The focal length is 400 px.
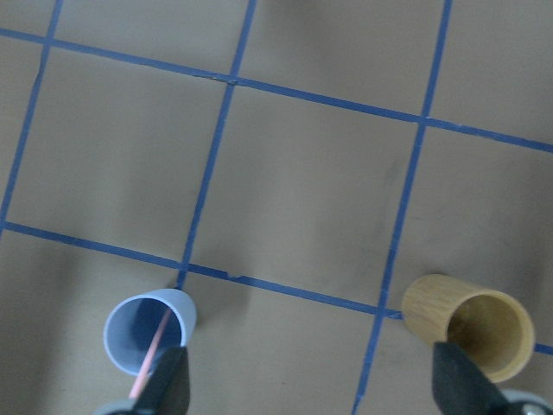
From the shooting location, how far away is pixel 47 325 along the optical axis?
1.622ft

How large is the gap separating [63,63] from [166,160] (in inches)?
7.17

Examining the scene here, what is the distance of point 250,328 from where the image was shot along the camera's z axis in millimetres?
487

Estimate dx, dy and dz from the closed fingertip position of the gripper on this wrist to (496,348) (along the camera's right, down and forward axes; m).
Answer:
(0.203, 0.082, 0.235)

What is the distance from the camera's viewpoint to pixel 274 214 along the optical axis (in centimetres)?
49.2

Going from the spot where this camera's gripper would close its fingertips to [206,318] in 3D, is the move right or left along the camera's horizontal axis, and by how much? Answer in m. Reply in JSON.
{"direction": "left", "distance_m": 0.100}

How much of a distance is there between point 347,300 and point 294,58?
30.5 cm

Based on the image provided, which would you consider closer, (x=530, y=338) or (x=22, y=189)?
(x=530, y=338)

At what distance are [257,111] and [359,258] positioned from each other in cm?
22.0

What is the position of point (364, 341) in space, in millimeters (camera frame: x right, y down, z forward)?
(103, 160, 483)

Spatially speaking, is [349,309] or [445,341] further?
[349,309]

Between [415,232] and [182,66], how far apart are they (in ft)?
1.16

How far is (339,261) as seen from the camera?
1.600ft

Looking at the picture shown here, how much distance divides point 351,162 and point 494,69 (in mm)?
210

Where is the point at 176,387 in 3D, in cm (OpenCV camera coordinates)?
(-3.2, 5.7, 12.8)

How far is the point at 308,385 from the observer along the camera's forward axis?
18.98 inches

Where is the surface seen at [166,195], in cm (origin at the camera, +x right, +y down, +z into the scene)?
(-13.8, -1.5, 49.7)

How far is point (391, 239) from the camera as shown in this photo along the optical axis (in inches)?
19.18

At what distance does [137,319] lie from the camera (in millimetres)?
456

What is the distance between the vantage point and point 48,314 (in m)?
0.49

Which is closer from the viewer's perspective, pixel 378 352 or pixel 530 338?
pixel 530 338

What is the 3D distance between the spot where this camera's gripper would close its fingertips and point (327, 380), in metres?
0.36

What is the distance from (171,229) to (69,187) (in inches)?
5.48

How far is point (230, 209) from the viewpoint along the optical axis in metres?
0.49

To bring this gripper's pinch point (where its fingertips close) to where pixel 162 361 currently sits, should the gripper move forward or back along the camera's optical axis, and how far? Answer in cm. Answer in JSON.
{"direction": "back", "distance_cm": 2.9}
